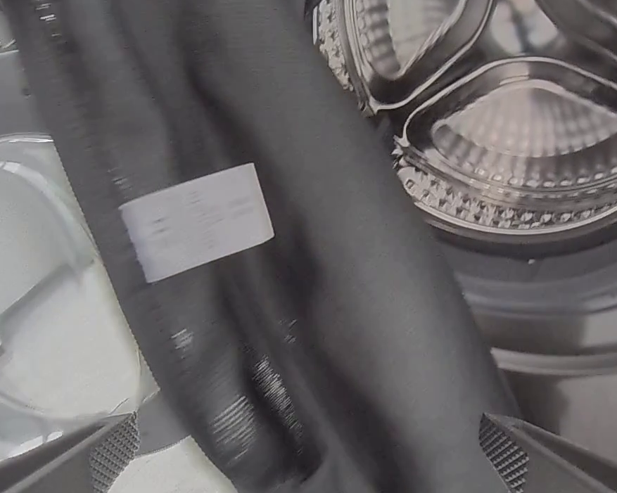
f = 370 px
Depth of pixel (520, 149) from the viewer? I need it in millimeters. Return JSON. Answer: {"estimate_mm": 461}
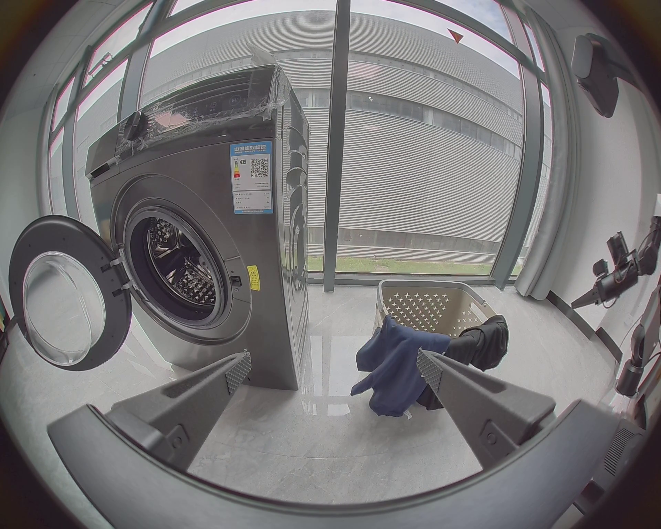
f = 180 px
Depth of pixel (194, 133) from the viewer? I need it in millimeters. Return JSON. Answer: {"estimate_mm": 203}
